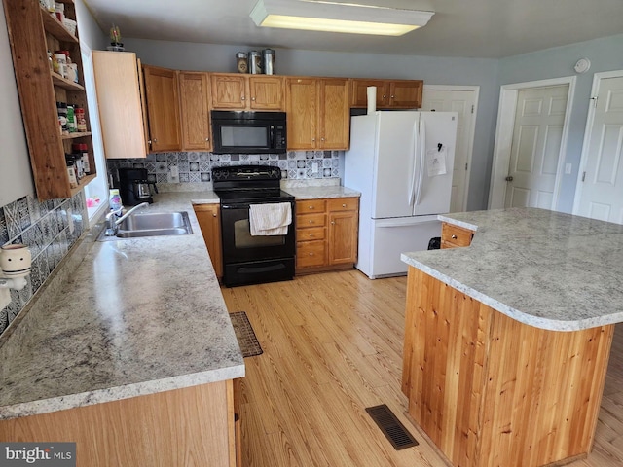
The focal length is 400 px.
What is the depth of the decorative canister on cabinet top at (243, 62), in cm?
382.6
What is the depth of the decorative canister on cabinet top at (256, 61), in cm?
381.2
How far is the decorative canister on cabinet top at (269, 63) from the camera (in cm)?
384.6
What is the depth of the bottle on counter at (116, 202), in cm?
274.6
